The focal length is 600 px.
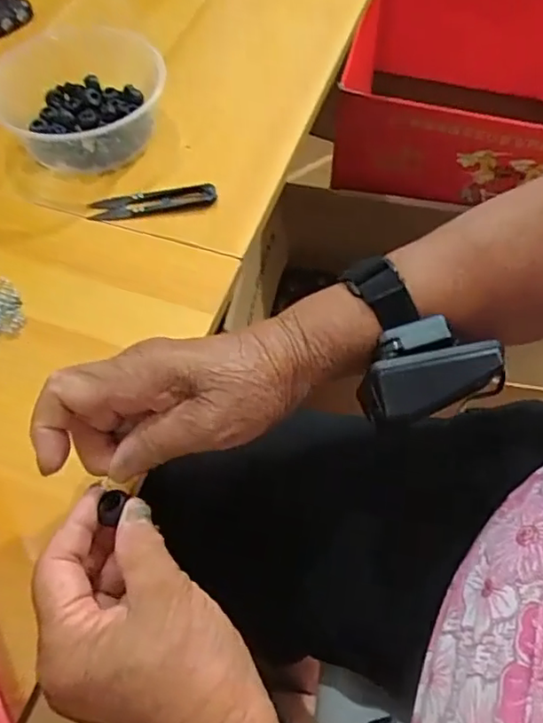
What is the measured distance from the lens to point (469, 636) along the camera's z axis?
0.938ft

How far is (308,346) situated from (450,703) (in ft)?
0.601

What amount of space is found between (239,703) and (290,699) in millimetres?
504

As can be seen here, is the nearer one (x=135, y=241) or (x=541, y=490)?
(x=541, y=490)

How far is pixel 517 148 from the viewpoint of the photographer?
78.2cm

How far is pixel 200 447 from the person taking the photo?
290 mm

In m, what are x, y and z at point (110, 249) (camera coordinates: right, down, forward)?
(-0.124, -0.086, 0.464)

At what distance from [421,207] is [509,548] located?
68.1 centimetres

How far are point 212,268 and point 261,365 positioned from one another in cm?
18.5

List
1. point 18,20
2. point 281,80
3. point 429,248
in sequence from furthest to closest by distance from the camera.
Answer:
point 281,80 > point 18,20 > point 429,248

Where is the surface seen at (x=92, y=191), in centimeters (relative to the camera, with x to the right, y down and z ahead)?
(-14.7, -14.0, 49.6)

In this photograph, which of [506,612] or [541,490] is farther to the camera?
[541,490]

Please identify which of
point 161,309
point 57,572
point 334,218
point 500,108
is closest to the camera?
point 57,572

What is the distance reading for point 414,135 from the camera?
0.800 m

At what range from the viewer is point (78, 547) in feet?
0.913

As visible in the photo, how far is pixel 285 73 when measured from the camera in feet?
2.531

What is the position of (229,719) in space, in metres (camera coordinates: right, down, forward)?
(-0.017, 0.140, 0.231)

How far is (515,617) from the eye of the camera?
265 millimetres

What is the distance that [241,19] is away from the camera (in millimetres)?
704

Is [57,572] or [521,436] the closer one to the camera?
[57,572]

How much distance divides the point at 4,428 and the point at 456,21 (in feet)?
3.102

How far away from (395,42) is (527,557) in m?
0.969

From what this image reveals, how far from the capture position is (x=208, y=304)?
1.445ft
